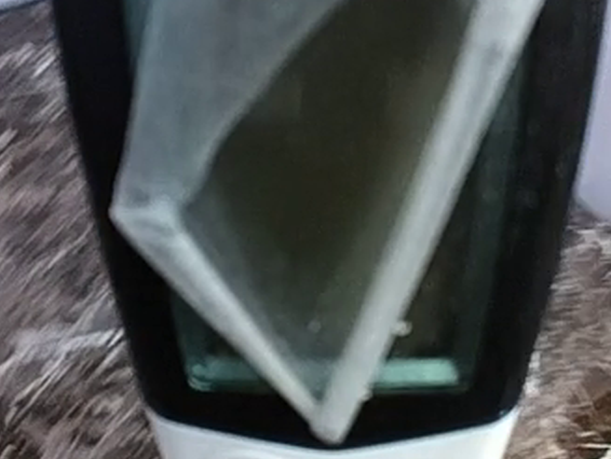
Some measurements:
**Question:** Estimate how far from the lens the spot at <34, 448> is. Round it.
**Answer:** around 34 centimetres

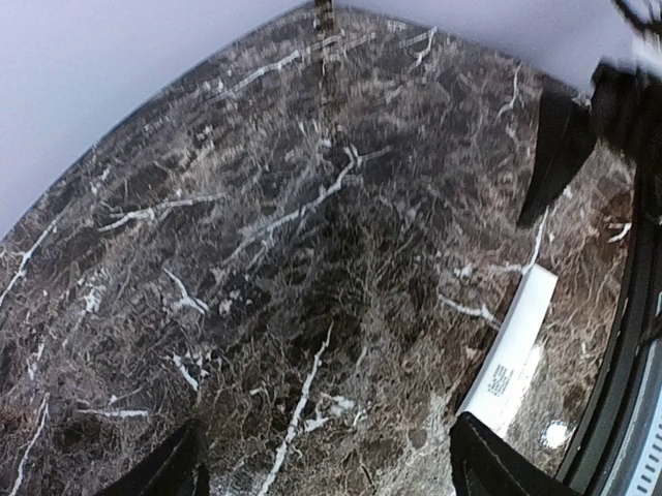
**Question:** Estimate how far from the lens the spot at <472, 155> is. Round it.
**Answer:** around 39 centimetres

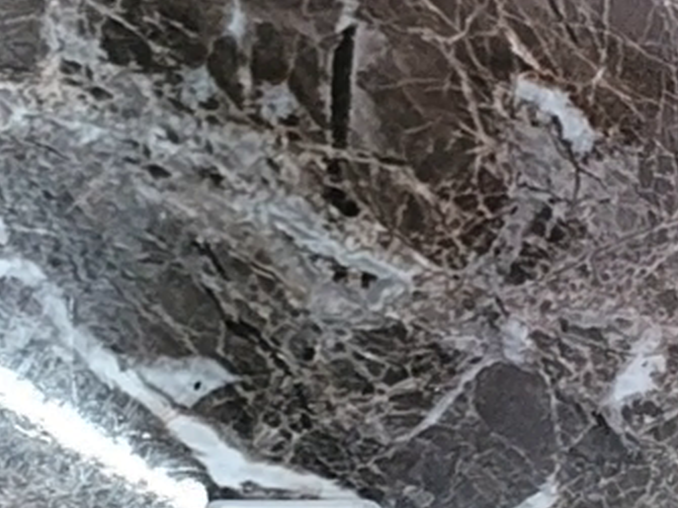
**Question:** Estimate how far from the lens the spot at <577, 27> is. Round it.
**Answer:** around 9 centimetres

